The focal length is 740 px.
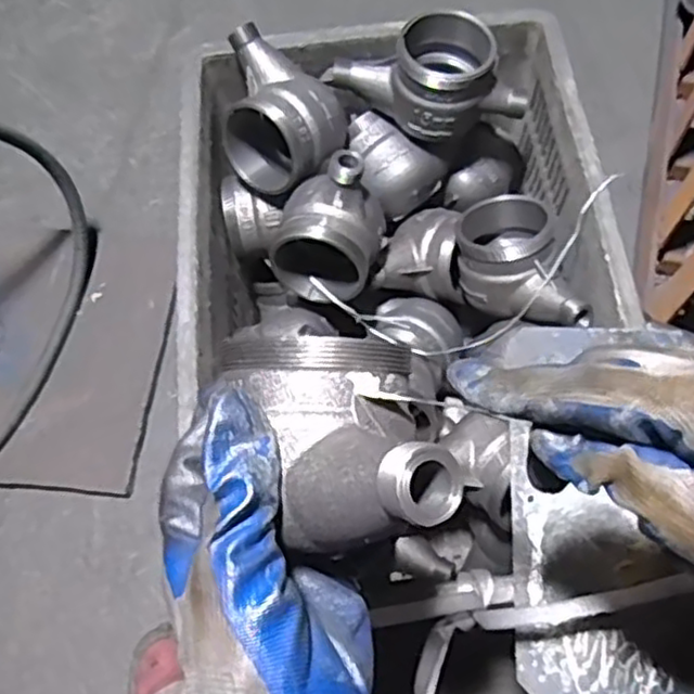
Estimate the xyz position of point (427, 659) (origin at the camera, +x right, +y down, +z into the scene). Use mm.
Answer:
(48, 188, 446)

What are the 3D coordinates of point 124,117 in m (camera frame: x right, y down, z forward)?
(-0.281, -0.289, 0.939)

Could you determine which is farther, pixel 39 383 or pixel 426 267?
pixel 39 383

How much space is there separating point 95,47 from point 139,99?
0.103 meters

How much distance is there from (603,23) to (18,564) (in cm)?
94.2

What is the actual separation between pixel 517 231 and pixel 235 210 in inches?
9.69

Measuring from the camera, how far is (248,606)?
243 millimetres

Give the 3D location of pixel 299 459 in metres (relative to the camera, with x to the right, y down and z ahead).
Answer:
(-0.017, 0.040, 0.265)

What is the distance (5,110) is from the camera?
3.092 feet

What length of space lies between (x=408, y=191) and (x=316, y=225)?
115mm

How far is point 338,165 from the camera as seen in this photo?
21.83 inches

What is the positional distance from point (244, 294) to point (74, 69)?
46.6cm

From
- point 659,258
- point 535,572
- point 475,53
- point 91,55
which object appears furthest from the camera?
point 91,55

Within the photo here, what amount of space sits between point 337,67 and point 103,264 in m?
0.374

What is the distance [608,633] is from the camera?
0.441 meters

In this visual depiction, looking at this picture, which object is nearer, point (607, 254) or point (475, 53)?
point (607, 254)

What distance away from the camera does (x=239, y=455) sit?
0.255 metres

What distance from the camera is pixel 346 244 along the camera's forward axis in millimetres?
562

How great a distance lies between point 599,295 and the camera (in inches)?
21.71

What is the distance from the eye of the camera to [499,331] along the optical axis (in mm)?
611

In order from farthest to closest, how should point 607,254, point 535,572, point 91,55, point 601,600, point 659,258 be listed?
point 91,55
point 659,258
point 607,254
point 535,572
point 601,600

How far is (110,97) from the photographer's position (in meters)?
0.945
